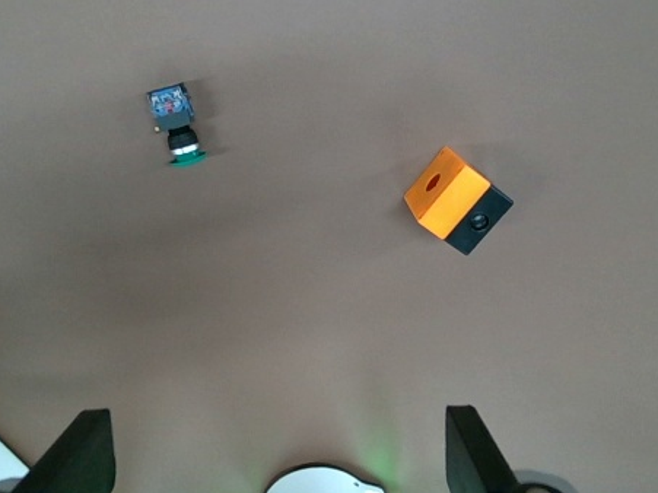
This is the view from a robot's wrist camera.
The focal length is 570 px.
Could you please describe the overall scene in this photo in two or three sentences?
Two small objects lie apart on a plain, greyish-brown surface: a component with a coloured cap at the upper left, and a two-tone, box-like item at the right. Dark gripper fingers reach in from the bottom corners, and part of a white rounded object shows at the bottom edge.
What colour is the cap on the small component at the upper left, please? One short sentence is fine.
The cap is green.
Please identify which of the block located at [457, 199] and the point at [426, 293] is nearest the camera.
The block located at [457, 199] sits closer.
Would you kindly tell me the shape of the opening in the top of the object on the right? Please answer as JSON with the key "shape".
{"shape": "round"}
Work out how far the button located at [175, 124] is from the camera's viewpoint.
I'd estimate 21.2 in.
